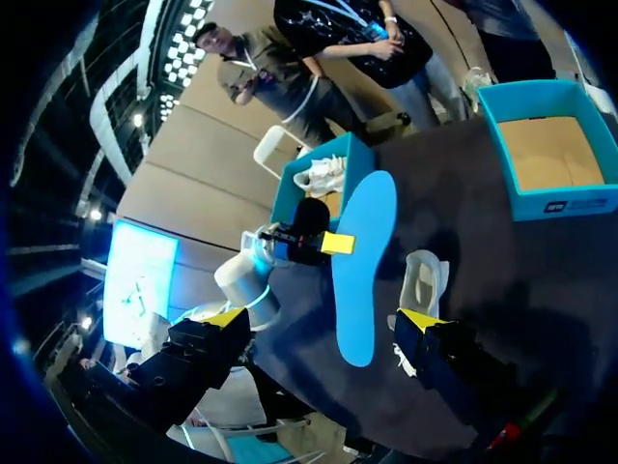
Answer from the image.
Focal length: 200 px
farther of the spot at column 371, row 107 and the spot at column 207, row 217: the spot at column 207, row 217
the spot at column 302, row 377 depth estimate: 0.63 m
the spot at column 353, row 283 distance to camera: 0.24 m
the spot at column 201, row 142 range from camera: 1.80 m
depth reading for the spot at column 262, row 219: 2.29 m
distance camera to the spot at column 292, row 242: 0.31 m
